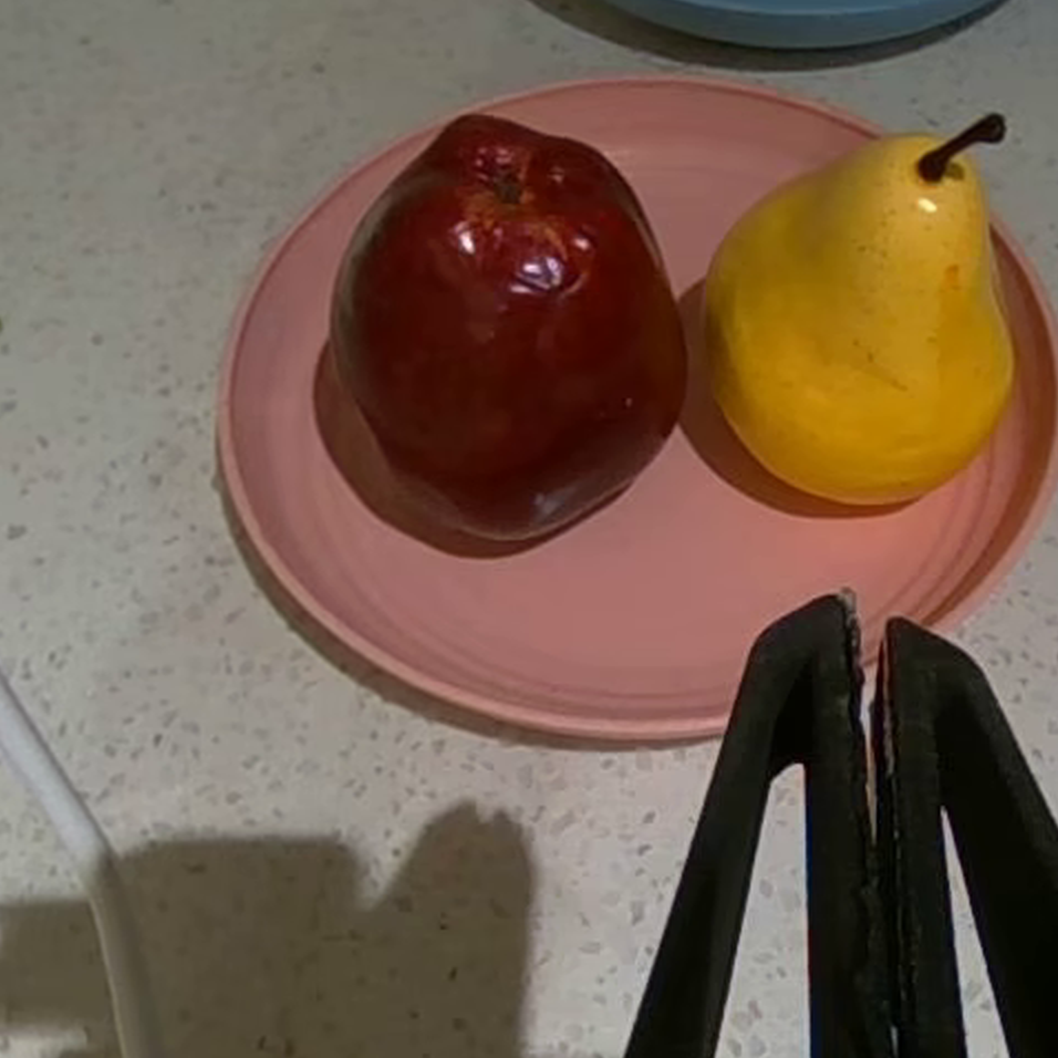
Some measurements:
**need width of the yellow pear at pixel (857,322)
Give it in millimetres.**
Approx. 64 millimetres.

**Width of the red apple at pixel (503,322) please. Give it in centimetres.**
Approx. 7.0 centimetres.

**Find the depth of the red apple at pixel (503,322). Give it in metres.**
Approx. 0.274 metres.

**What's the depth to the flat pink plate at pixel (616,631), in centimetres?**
Approx. 32.6 centimetres.

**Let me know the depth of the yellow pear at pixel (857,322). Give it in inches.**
Approx. 11.5 inches.

